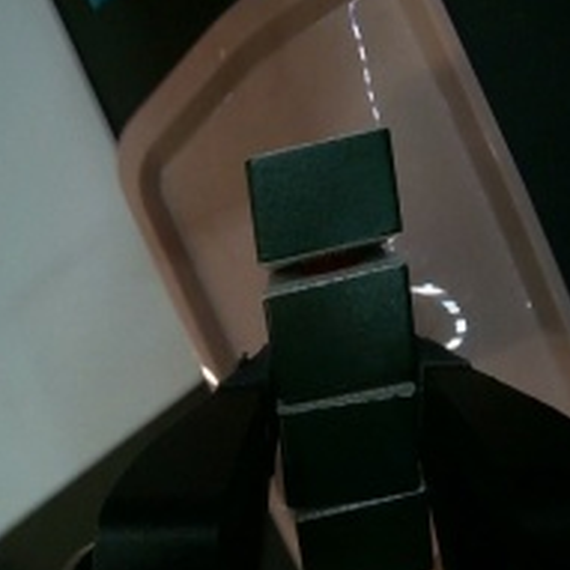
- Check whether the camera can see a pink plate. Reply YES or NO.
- YES
